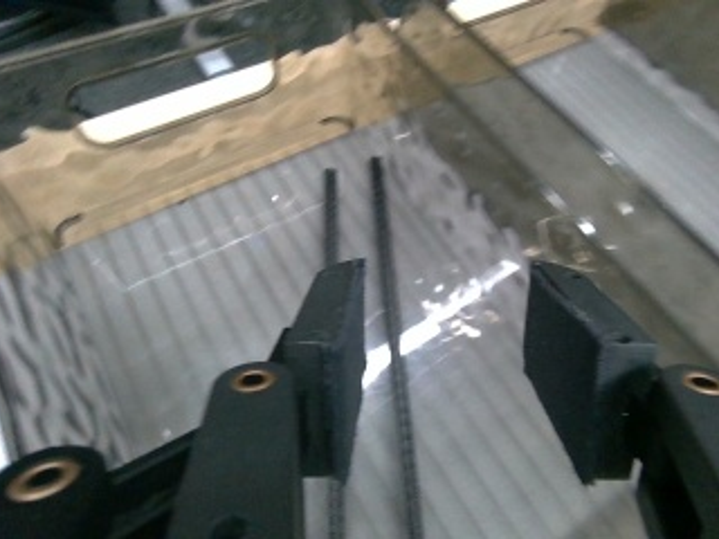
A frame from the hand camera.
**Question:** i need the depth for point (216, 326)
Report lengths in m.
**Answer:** It's about 0.205 m away.

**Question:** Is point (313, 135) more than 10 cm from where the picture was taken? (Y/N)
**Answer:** Y

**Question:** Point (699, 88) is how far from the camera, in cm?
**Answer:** About 26.4 cm.

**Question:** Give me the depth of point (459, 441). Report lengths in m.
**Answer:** That's 0.182 m.

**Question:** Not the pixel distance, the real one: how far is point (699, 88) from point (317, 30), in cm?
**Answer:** That's roughly 22.1 cm.

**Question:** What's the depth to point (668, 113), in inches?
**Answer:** Approximately 10.6 in.

